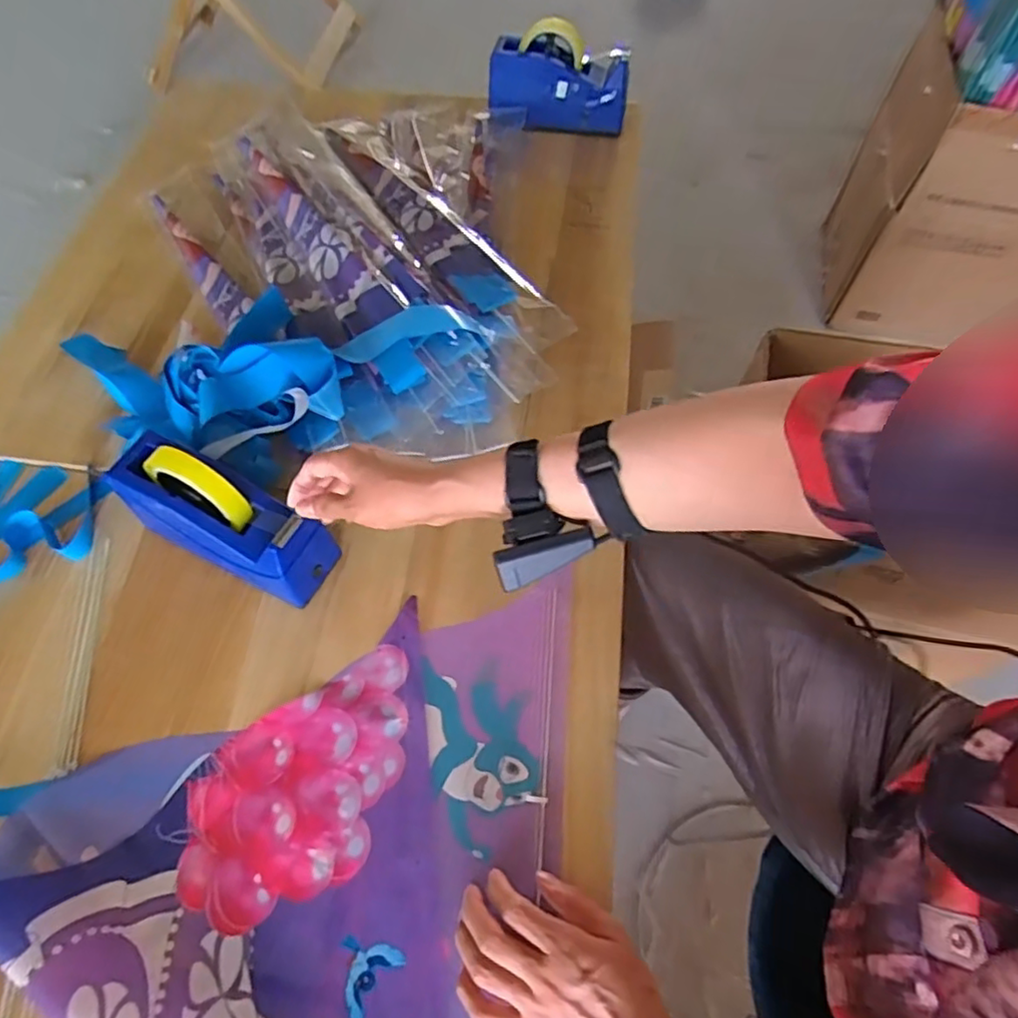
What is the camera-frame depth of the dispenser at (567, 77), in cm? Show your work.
Edges: (488, 77), (629, 77)
True size across the view ≈ 20.8 cm
Size in pixels = 629 − 488 = 141 px
Focal length ≈ 640 px
Distance from the camera = focal length × true size / size in pixels = 640 × 20.8 / 141 = 94.4 cm
